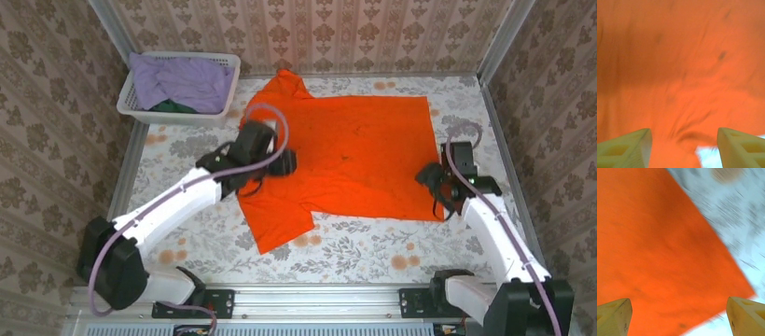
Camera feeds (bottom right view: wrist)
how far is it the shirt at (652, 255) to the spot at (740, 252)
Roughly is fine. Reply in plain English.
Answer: About 12 centimeters.
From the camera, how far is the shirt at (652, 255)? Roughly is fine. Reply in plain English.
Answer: Its depth is about 21 centimeters.
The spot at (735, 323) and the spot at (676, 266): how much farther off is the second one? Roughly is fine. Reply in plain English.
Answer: By about 11 centimeters.
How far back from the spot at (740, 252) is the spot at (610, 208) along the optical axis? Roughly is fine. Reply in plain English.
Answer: Around 5 centimeters, I think.
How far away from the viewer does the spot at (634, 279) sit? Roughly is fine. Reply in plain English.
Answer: The spot at (634, 279) sits about 21 centimeters away.
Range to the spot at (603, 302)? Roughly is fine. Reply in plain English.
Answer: That's 23 centimeters.
